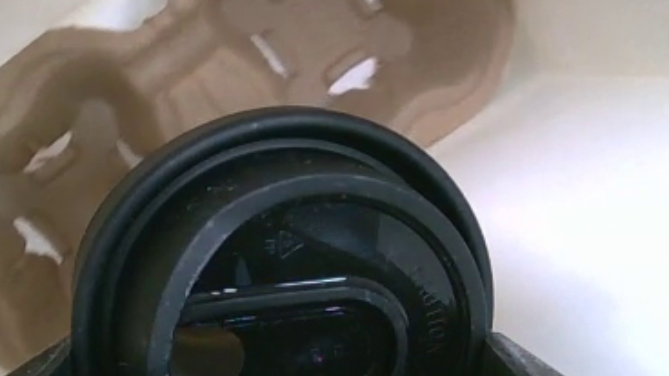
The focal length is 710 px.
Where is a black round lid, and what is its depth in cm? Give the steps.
Pixel: (282, 277)
Edge pixels: (73, 321), (489, 321)
Apparent size = 489 - 73 = 416 px
Physical size ~ 7.9 cm
Distance = focal length * physical size / apparent size = 710 * 7.9 / 416 = 13.5 cm
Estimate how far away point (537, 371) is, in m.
0.119
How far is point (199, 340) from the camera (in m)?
0.127
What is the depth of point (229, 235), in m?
0.125
